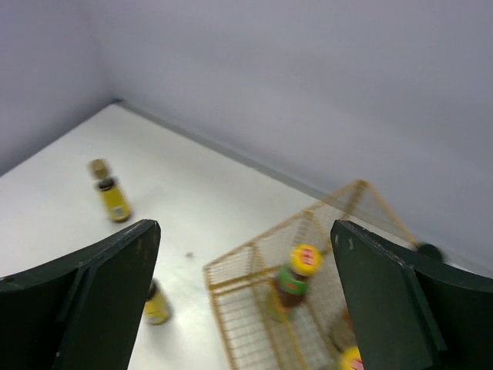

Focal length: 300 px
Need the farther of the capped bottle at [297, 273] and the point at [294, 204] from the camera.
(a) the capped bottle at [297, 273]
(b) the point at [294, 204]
b
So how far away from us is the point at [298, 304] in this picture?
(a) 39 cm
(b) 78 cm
a
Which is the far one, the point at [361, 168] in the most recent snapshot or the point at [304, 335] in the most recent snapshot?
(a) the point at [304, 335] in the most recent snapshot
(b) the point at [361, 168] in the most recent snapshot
b
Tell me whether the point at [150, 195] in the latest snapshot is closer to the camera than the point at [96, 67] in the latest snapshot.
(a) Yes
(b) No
a
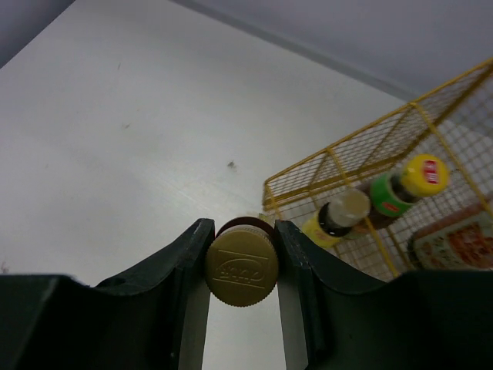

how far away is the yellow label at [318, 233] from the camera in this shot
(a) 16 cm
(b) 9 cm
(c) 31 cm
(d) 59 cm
c
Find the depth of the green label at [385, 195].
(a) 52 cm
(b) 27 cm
b
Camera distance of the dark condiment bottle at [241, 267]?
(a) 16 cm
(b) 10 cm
b
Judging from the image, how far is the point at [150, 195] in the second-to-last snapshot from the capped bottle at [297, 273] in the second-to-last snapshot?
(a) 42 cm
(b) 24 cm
a
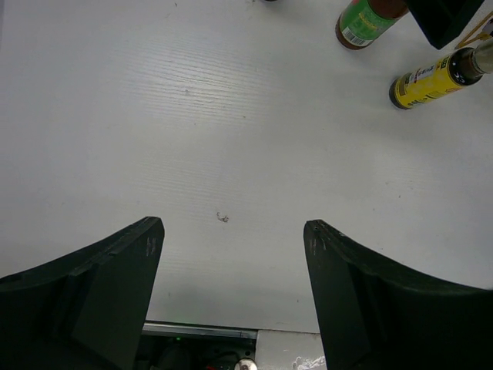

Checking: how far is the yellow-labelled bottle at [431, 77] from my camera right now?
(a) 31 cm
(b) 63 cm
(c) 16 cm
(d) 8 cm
a
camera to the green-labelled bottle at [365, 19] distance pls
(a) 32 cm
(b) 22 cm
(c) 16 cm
a
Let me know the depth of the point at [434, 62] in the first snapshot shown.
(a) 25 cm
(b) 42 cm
b
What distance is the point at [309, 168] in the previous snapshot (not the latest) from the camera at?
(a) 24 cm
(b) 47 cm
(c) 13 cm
b
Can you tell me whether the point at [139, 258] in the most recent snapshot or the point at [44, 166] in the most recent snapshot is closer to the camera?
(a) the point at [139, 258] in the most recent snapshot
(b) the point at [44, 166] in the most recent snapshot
a
